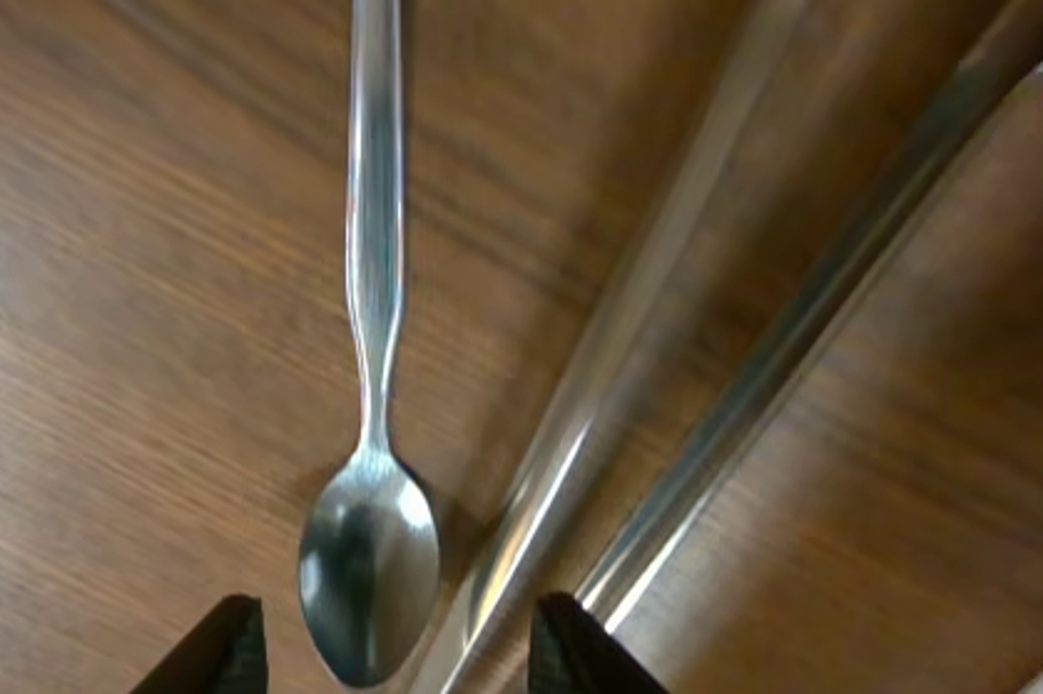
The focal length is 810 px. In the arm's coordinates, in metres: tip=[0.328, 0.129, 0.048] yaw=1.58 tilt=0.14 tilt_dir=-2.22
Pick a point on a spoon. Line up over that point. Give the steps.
Spoon: pixel (369, 538)
Spot straight below the gripper: (433, 421)
Error right in the picture ≈ -0.011 m
Error up in the picture ≈ -0.023 m
Picture right, in the arm's axes = (cos(yaw), sin(yaw)) = (cos(1.58), sin(1.58)) = (-0.009, 1.000)
Picture up, in the arm's axes = (-sin(yaw), cos(yaw)) = (-1.000, -0.009)
Move = error right × picture right + error up × picture up = -0.011 × (-0.009, 1.000) + (-0.023) × (-1.000, -0.009) = (0.023, -0.011) m
Goal = tip + move = (0.328, 0.129) + (0.023, -0.011) = (0.351, 0.118) m
Distance to move = √(0.023² + (-0.011)²) = 0.025 m
Lined up to begin with (within 0.02 m)? 0.025 ≥ 0.02, so no
